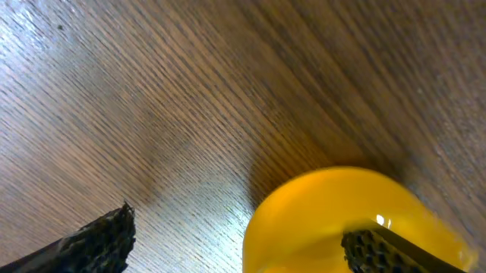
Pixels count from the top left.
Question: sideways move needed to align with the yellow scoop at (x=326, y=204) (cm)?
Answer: Right 3.0 centimeters.

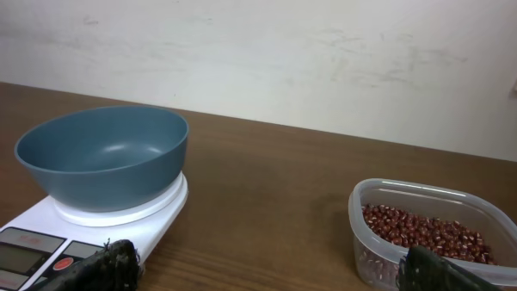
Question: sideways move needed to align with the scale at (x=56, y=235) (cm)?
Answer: Left 22.1 centimeters.

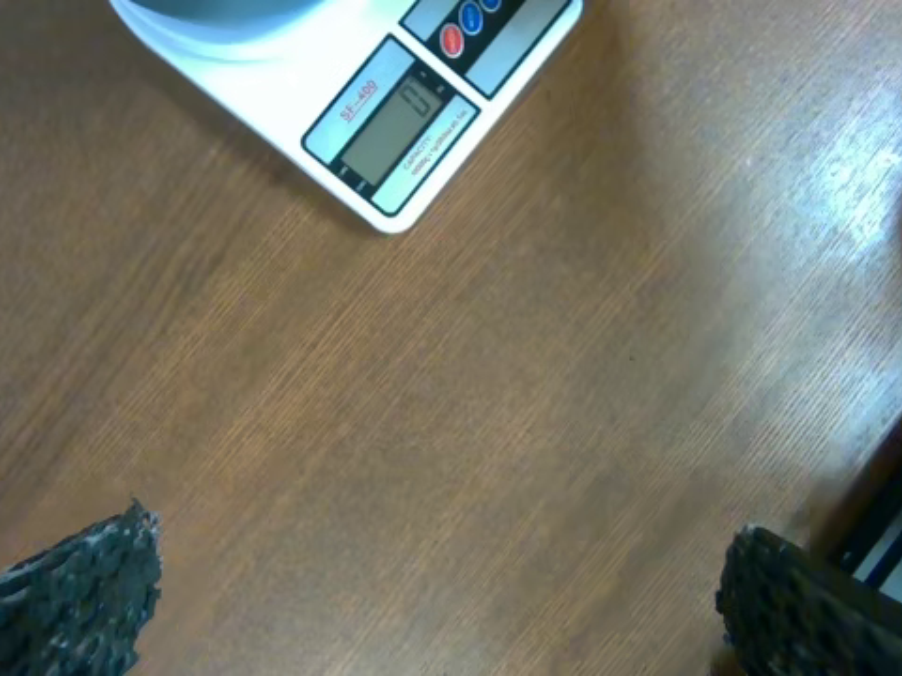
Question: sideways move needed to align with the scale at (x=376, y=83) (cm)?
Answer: Left 3.4 centimeters.

